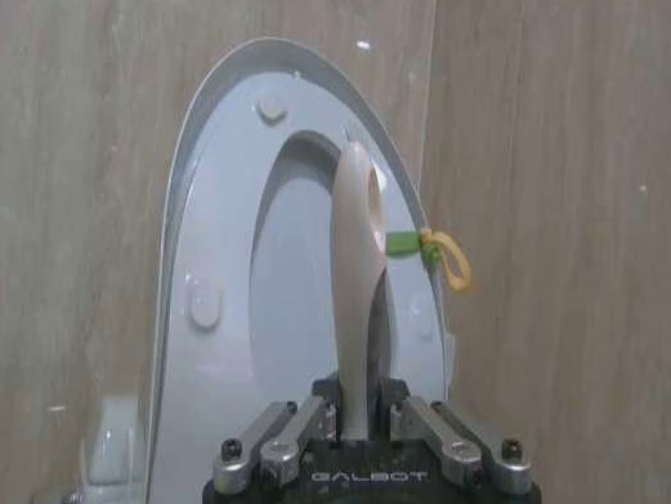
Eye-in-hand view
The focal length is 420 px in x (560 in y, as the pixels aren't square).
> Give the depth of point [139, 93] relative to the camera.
61.5 centimetres
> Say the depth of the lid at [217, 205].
42.2 centimetres
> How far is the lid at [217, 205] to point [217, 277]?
5.7 centimetres
